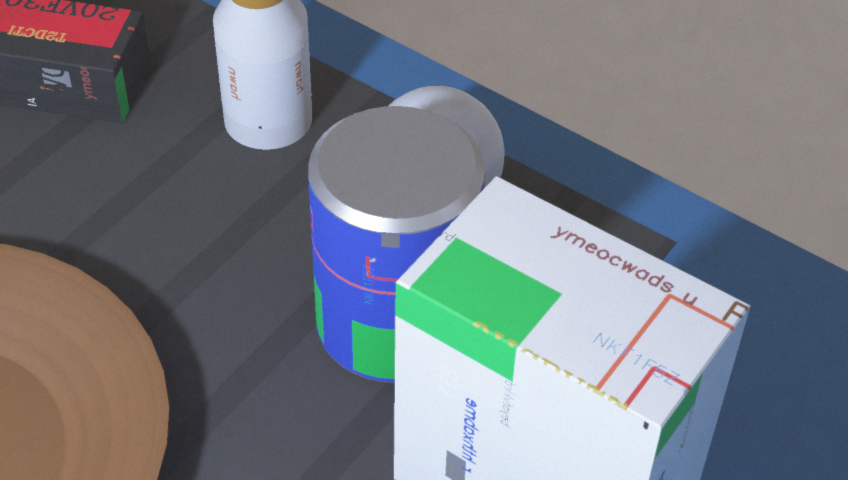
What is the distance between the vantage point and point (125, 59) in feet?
2.56

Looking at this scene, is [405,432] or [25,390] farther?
[25,390]

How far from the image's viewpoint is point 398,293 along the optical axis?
0.52 m

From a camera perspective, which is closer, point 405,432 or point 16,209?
point 405,432

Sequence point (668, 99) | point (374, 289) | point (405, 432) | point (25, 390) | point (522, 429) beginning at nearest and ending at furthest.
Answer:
point (522, 429)
point (405, 432)
point (374, 289)
point (25, 390)
point (668, 99)

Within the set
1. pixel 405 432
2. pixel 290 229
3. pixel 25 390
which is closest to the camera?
pixel 405 432

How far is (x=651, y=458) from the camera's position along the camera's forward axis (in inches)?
19.14

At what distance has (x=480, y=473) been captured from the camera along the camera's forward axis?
559mm

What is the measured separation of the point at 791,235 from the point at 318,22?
1.19 metres

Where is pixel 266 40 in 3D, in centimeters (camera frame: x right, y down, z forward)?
(-7.7, -9.7, 72.8)

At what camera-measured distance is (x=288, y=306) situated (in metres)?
0.71

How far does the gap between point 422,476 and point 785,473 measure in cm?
17.3

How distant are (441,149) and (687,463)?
0.17 m

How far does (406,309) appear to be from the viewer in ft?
1.70

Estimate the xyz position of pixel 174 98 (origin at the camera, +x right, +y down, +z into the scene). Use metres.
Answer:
(-0.134, -0.076, 0.805)

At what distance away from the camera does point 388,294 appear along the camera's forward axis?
24.84 inches

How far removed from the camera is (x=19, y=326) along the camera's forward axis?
688 mm

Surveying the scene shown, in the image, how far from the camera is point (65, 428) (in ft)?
2.16

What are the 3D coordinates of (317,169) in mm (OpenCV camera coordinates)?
(-44, -29, 619)

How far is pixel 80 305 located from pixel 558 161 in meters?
0.26

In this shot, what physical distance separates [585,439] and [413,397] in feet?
0.26

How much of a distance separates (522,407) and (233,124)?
31.8cm

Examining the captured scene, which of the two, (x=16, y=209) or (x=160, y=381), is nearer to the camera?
(x=160, y=381)
